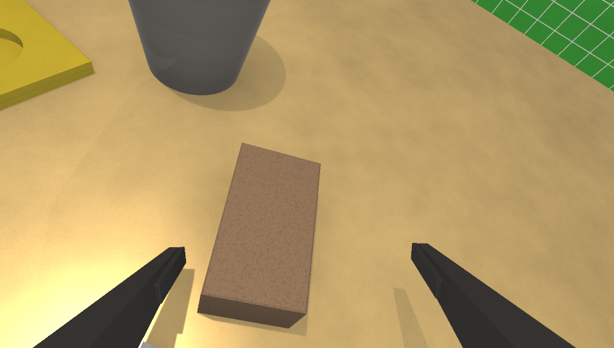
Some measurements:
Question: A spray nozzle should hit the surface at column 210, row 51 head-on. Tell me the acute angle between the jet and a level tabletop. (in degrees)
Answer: 10°.

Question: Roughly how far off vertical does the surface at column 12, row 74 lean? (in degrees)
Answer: 90°.

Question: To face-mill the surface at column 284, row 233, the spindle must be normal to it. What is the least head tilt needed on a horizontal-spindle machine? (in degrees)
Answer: 90°.

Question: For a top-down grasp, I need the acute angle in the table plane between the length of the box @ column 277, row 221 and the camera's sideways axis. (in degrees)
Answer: 84°.

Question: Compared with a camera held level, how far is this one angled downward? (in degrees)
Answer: 52°.

